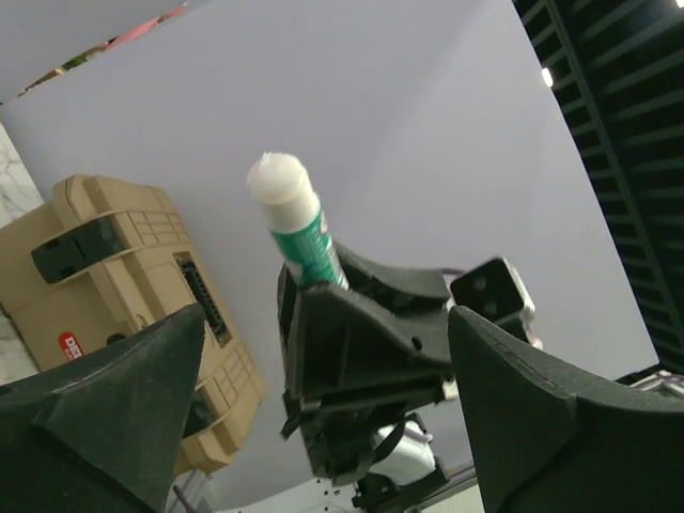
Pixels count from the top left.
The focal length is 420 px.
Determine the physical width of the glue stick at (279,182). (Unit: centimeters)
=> ~1.9 centimeters
